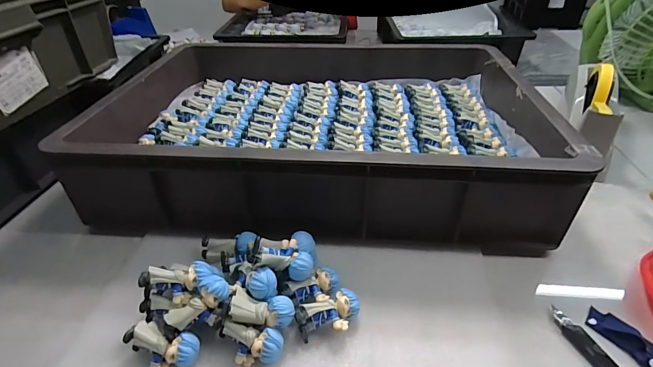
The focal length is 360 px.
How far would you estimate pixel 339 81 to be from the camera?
27.15 inches

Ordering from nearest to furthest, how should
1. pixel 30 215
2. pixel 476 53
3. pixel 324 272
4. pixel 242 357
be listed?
pixel 242 357 < pixel 324 272 < pixel 30 215 < pixel 476 53

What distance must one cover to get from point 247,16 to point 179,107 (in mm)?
626

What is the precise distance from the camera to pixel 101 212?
444 millimetres

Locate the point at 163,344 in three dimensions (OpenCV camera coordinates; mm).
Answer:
(-139, 138, 309)

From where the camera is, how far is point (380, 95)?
0.653 meters

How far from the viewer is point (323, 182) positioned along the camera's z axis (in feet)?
1.492

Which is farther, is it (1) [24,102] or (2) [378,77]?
(2) [378,77]

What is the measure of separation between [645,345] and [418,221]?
0.235 metres

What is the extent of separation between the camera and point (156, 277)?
335 millimetres

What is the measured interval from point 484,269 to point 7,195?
1.978ft

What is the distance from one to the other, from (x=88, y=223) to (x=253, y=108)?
293mm

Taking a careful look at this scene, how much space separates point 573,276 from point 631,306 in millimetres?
55

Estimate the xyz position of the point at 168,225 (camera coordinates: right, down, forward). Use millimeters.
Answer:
(-194, 52, 444)

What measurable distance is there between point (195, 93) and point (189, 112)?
0.268 ft

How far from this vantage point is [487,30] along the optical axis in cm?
91.3

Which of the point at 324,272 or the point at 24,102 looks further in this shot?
the point at 24,102

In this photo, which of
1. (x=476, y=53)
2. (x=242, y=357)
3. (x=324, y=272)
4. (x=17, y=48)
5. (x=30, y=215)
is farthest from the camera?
(x=476, y=53)

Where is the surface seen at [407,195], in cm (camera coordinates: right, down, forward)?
(10.3, 1.5, 45.7)

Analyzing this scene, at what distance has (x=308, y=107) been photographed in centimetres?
60.7

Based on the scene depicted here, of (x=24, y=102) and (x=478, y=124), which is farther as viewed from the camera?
(x=478, y=124)

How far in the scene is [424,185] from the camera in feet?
1.478

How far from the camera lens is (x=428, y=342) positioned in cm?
33.8
